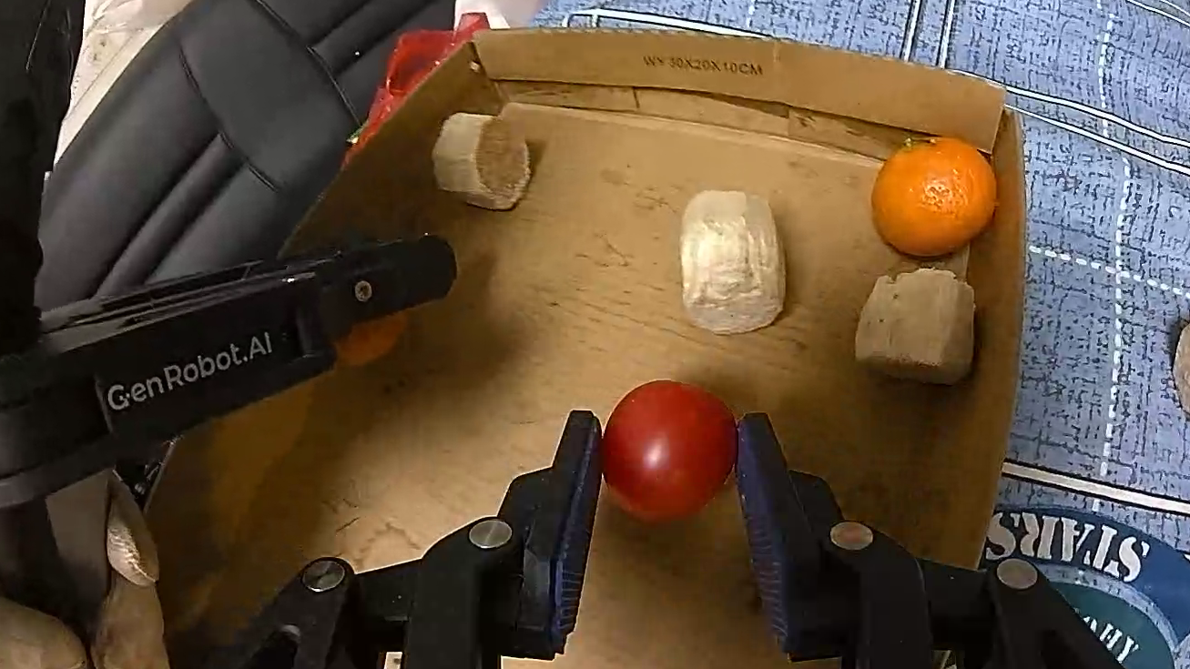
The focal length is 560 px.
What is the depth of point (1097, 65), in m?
0.17
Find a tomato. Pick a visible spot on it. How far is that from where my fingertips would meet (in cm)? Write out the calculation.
Where the fingertips would meet: pixel (666, 436), depth ≈ 12.9 cm
Tomato: pixel (669, 449), depth ≈ 10.9 cm
Ahead = object depth - fingertip depth = 10.9 - 12.9 = -2.0 cm
Right of the fingertips ≈ 0.0 cm
Down from the fingertips ≈ -0.3 cm
Distance = √(ahead² + right² + down²) = √((-2.0)² + 0.0² + (-0.3)²) = 2.0 cm
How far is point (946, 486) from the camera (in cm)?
11.0
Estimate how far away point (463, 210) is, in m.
0.20
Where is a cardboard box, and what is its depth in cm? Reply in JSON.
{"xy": [1004, 292], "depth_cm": 11.3}
